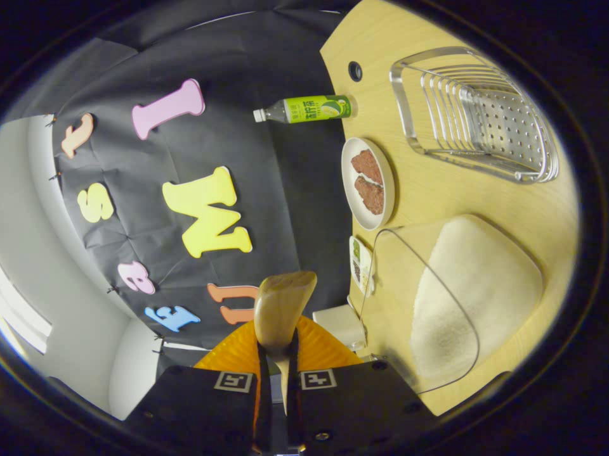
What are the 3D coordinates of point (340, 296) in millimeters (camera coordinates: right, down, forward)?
(164, 332, 839)

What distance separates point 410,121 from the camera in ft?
0.741

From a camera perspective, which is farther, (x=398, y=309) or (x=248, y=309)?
(x=248, y=309)

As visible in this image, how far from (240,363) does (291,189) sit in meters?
0.611

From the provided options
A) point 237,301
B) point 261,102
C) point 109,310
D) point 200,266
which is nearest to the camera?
point 261,102

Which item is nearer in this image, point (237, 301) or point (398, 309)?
point (398, 309)

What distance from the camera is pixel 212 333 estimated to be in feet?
3.075

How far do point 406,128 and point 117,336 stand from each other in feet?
10.470

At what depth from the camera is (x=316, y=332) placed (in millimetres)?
106

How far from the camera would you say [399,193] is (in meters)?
0.340

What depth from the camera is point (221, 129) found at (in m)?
0.523

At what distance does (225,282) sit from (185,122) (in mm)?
725

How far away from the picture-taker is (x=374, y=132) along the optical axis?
0.343 meters

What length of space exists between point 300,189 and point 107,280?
127.4 cm

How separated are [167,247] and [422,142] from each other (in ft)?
3.005

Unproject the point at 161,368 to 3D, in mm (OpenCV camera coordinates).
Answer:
(-946, 1144, 823)

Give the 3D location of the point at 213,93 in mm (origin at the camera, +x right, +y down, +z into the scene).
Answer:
(-258, -485, 456)

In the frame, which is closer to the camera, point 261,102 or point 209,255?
point 261,102

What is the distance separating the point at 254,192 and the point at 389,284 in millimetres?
504

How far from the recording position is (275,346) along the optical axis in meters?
0.093

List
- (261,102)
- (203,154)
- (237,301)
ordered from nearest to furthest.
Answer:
(261,102), (203,154), (237,301)

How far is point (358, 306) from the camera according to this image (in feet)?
2.308

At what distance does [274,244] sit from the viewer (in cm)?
72.9
